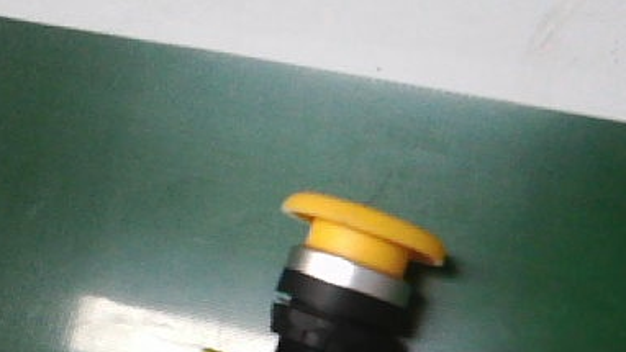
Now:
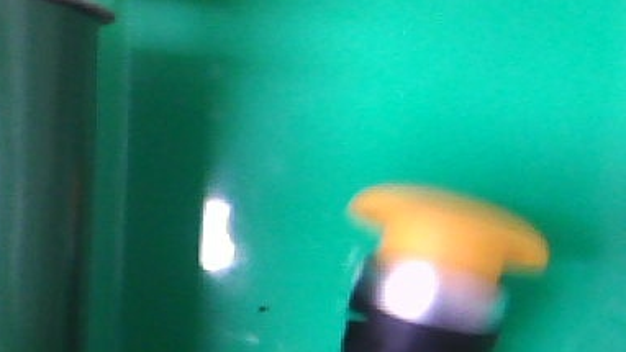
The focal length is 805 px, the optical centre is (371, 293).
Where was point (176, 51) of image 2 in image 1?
out of view
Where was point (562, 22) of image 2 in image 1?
out of view
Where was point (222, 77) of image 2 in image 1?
out of view
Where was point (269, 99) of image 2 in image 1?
out of view
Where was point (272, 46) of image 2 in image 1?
out of view
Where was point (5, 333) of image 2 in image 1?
out of view
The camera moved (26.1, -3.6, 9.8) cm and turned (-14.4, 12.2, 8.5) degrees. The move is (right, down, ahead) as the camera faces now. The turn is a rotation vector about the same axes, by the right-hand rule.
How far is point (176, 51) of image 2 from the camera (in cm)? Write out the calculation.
Same point in image 1: out of view, so can't triangulate
Depth ≈ 17.1 cm
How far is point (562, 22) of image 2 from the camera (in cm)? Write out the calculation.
Same point in image 1: out of view, so can't triangulate
Depth ≈ 17.7 cm
